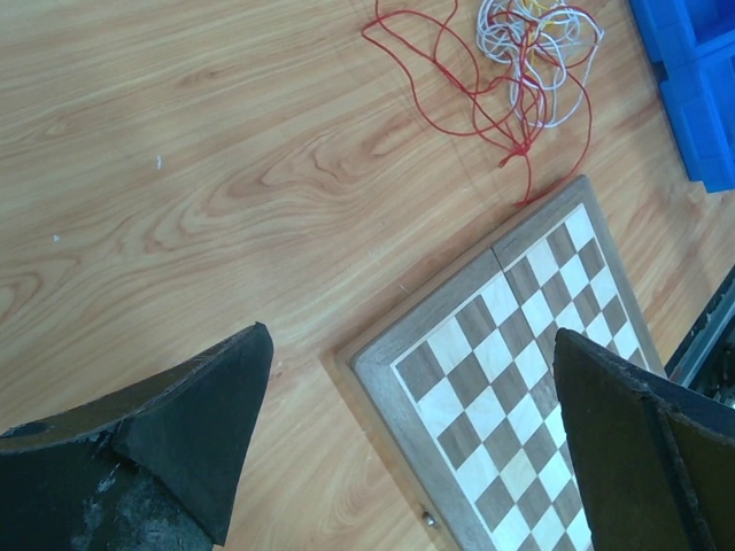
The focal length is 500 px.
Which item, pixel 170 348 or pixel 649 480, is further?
pixel 170 348

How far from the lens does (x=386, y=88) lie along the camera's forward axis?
0.36m

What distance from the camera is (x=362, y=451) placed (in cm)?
33.6

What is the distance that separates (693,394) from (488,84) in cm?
37.7

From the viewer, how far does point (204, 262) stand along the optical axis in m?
0.29

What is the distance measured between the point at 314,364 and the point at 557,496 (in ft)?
0.78

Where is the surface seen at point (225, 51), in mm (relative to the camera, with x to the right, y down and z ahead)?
(-85, -135, 308)

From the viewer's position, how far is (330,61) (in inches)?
13.49

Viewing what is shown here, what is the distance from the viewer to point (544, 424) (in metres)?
0.39

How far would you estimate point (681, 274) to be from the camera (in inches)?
21.95

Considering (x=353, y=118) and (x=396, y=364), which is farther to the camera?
(x=353, y=118)

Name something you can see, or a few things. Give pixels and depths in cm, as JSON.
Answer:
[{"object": "knot", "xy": [515, 57], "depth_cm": 43.4}]

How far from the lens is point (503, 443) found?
1.200ft

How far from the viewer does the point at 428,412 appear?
335 millimetres

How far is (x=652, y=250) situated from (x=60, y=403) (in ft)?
1.81

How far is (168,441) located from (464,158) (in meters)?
0.35

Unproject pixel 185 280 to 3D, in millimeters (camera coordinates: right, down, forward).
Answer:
(-101, 3, 289)

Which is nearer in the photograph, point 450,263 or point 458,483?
point 458,483
